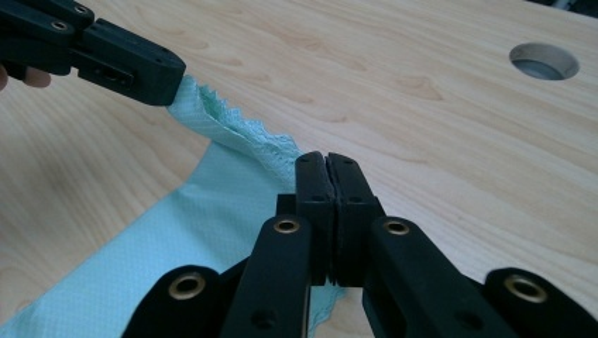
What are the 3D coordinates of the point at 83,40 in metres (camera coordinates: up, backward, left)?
(0.053, -0.125, 0.088)

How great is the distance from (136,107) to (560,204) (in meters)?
0.313

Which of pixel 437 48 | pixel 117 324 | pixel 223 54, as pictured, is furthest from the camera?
pixel 223 54

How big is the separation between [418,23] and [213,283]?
31.7 cm

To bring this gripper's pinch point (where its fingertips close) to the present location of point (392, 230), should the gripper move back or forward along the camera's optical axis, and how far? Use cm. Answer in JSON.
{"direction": "back", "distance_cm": 4.4}

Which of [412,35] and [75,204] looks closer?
[75,204]

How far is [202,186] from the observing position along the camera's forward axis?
0.201 meters

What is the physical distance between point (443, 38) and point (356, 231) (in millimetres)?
272

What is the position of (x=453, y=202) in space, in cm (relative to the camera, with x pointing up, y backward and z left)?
(-2.0, -18.6, -9.5)

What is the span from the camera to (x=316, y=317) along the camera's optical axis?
154 millimetres

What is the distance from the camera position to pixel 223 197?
187 millimetres

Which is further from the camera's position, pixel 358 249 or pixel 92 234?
pixel 92 234

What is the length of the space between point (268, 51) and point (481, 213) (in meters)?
0.222

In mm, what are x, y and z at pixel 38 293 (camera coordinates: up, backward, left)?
(-72, -176, 150)

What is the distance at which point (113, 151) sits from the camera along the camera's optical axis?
9.23 inches

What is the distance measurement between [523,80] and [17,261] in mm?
378

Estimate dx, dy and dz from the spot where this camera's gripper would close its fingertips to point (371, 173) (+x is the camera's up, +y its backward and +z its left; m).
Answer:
(0.003, -0.090, -0.039)

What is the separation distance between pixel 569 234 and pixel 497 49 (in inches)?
6.68

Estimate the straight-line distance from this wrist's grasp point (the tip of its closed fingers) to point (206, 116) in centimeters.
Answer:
7.1

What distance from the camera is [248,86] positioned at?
0.263 meters

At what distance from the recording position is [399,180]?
198 millimetres

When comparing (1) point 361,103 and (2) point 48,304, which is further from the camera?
(1) point 361,103

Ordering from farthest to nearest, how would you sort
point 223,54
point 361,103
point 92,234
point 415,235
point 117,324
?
point 223,54 → point 361,103 → point 92,234 → point 117,324 → point 415,235

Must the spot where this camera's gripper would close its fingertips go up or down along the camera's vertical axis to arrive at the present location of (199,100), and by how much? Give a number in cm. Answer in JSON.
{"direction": "up", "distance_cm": 3.9}

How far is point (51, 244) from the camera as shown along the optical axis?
0.194 m

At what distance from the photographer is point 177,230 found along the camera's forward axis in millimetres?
188

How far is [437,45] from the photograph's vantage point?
273 millimetres
